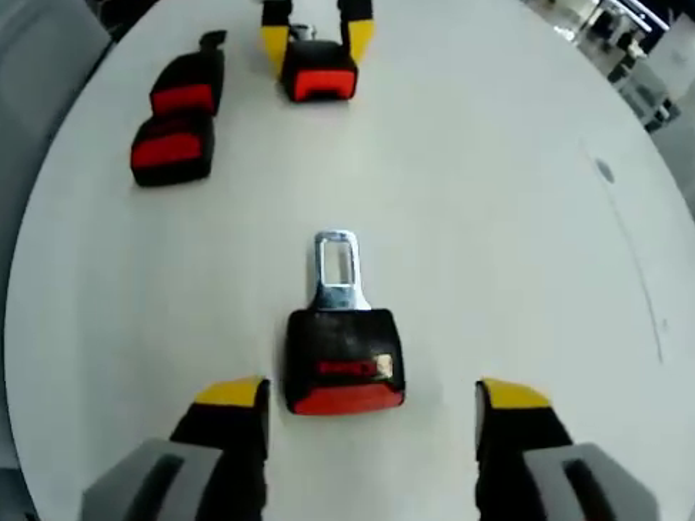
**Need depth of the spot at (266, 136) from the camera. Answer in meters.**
approximately 0.187 m

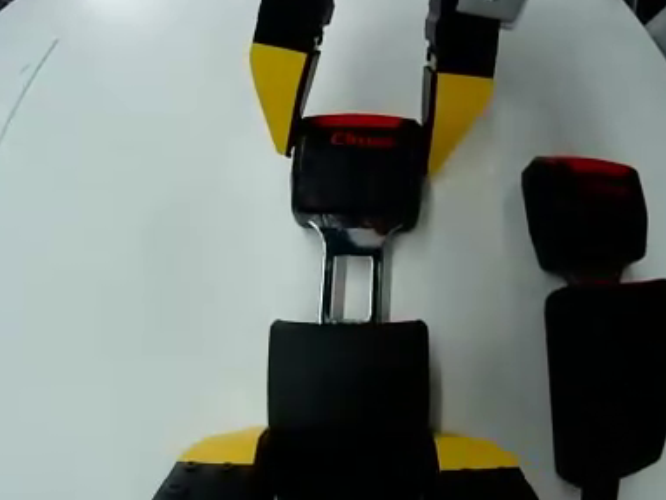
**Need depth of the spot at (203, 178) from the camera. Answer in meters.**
approximately 0.170 m

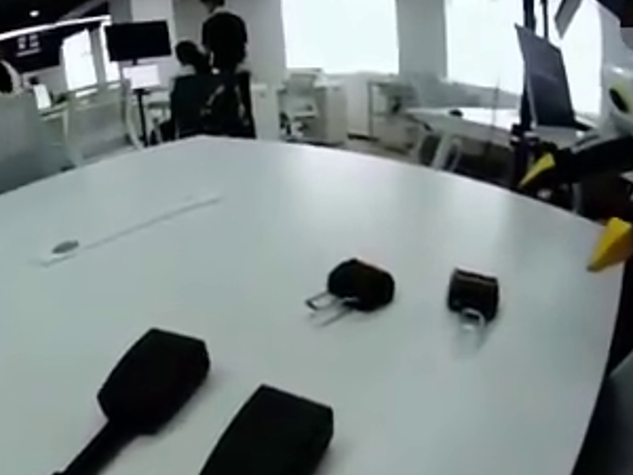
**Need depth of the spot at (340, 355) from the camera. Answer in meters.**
approximately 0.321 m

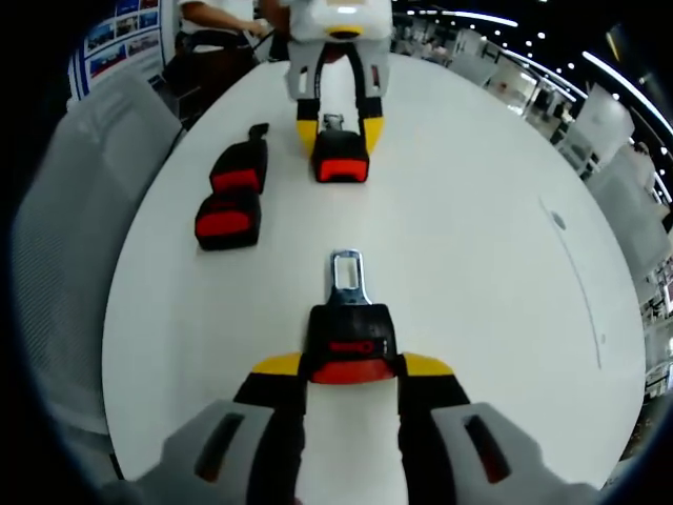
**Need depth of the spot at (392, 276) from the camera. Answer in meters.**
approximately 0.165 m

